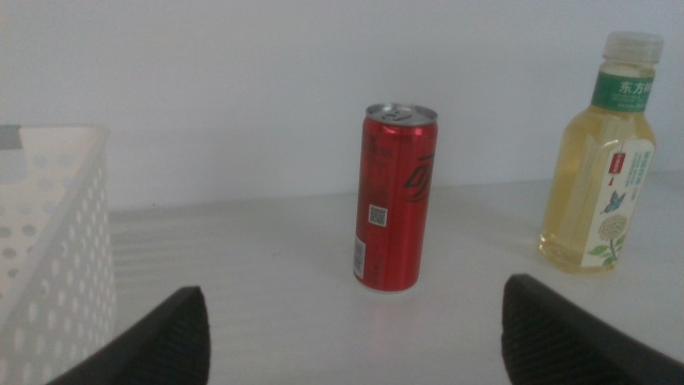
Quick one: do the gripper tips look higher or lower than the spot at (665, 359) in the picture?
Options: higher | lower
higher

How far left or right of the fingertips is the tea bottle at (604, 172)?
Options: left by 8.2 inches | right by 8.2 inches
right by 8.2 inches

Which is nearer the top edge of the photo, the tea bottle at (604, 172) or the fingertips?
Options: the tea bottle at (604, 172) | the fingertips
the tea bottle at (604, 172)

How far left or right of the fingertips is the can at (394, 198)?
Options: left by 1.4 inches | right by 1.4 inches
right by 1.4 inches

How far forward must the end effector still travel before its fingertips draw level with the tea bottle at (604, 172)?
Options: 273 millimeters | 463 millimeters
273 millimeters

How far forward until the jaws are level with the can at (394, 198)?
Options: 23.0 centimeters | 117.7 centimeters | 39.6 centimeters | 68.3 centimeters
23.0 centimeters

